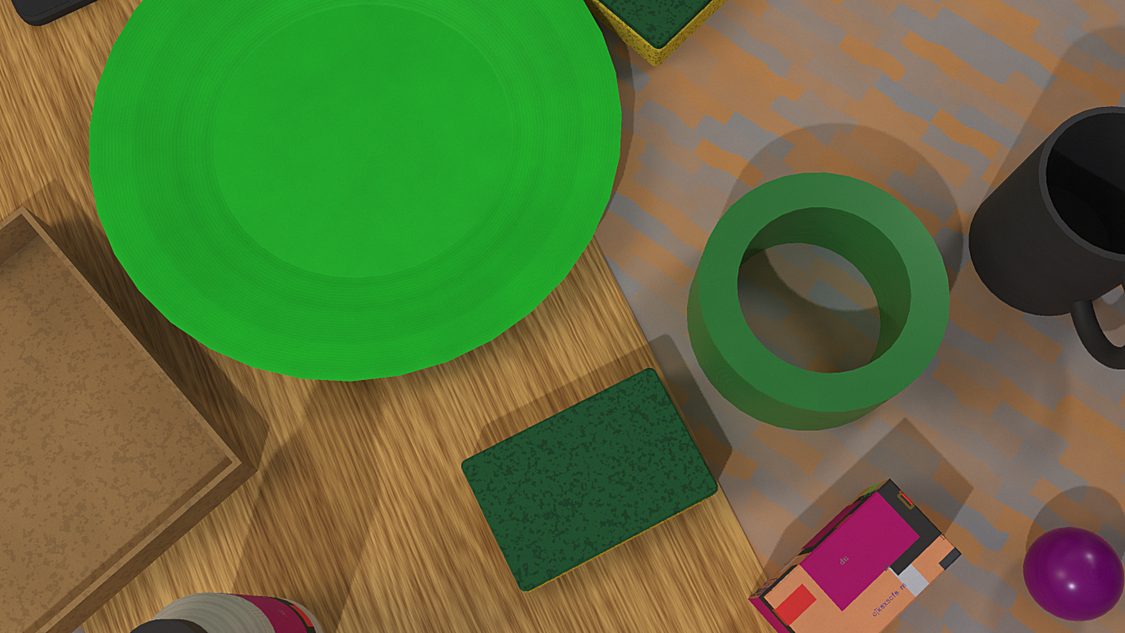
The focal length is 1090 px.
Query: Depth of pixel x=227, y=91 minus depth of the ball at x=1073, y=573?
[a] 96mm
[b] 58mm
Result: a
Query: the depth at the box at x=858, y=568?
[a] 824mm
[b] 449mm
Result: b
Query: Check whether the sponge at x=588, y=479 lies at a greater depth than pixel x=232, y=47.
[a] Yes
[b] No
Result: b
